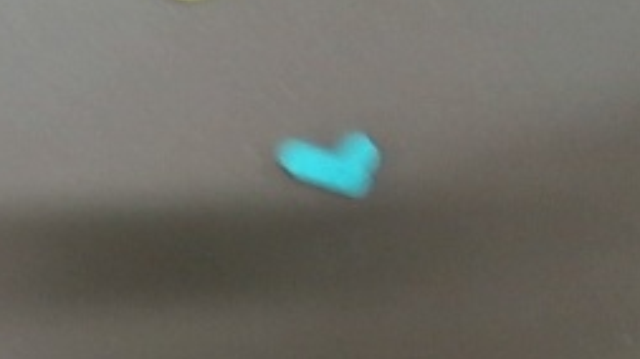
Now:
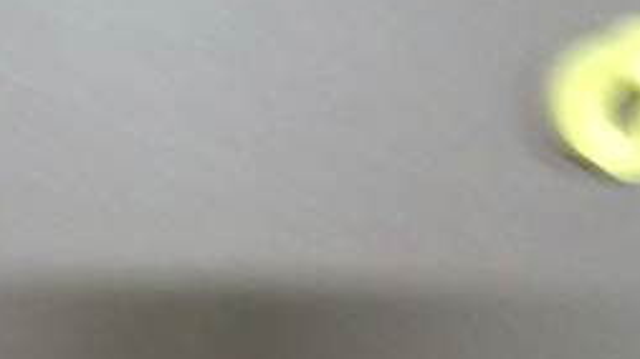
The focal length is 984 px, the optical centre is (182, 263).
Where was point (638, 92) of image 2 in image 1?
out of view
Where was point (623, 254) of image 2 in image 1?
[197, 52]
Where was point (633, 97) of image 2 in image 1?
out of view
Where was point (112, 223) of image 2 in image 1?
out of view
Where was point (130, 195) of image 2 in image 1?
out of view
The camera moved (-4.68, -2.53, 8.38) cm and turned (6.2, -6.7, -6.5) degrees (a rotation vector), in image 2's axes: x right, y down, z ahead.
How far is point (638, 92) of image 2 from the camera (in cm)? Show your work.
Same point in image 1: out of view, so can't triangulate
Depth by eye: about 19.1 cm
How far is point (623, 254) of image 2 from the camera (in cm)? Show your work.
Same point in image 1: (197, 52)
Lens distortion: small
Without the rotation = (197, 52) rotated by (-6.2, 6.7, 6.5) degrees = (329, 169)
Disparity in x = 329 - 623 = -294 px
Pixels from centre = 329 - 182 = 147 px
Depth = (focal length * move right - pixels from centre * move ahead) / disparity = (984 * (-4.68) - 147 * 8.38) / (-294) = (-4605.12 - 1231.86) / (-294) = -5836.98 / (-294) = 19.9 cm
